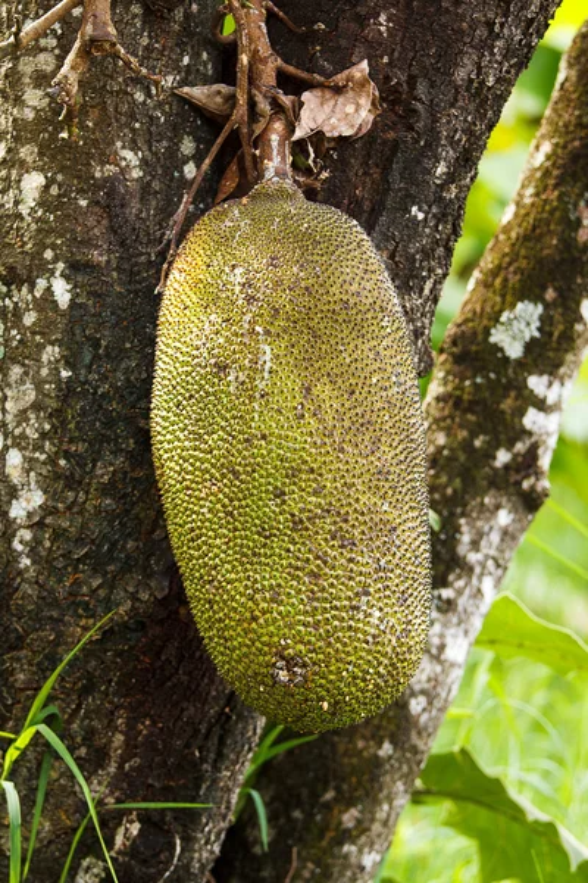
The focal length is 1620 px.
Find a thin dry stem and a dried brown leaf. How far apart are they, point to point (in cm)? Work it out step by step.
Thin dry stem: at (190, 199), depth ≈ 132.5 cm
Dried brown leaf: at (340, 106), depth ≈ 132.3 cm
Gap across the image ≈ 14.4 cm
Depth gap = 132.5 - 132.3 = 0.2 cm
Straight-line distance = √(gap across the image² + depth gap²) = √(14.4² + 0.2²) = 14.4 cm
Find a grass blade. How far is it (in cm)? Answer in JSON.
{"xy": [83, 786], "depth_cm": 127.1}
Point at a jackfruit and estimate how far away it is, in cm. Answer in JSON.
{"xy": [293, 459], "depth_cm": 119.3}
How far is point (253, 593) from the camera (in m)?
1.181
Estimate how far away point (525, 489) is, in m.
1.636
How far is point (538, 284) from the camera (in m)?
1.645
